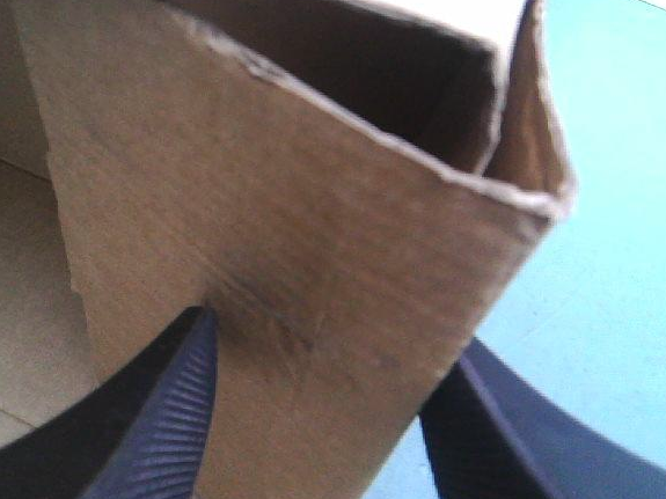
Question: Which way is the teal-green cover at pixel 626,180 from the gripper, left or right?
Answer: Right

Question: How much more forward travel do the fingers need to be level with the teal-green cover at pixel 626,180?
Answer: About 0.207 meters

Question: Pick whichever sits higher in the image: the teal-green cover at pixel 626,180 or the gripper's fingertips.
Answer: The teal-green cover at pixel 626,180

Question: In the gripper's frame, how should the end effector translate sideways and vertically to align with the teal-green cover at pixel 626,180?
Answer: 0.176 meters right, then 0.033 meters down

